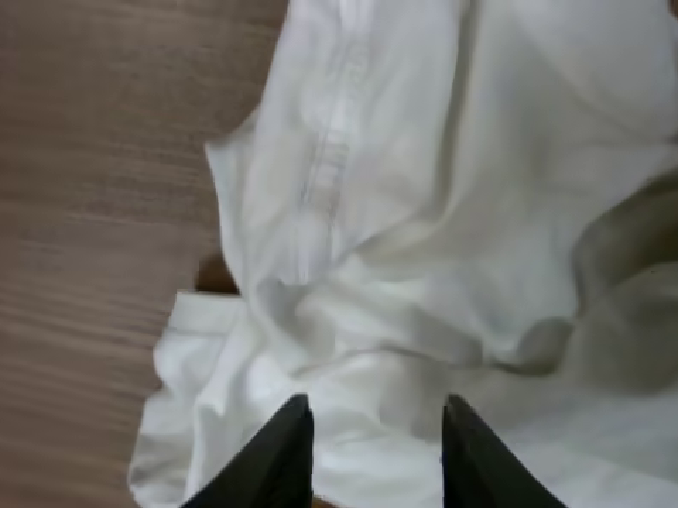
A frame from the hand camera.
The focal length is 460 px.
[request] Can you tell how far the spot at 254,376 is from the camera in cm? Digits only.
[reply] 15.1
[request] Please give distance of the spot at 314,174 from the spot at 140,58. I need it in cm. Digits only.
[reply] 6.5
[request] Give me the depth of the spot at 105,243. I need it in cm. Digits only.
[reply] 17.0
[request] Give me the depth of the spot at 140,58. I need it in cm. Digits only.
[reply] 14.3
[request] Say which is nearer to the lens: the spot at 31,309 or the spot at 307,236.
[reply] spot at 307,236
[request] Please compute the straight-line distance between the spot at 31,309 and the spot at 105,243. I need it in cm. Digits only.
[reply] 4.6
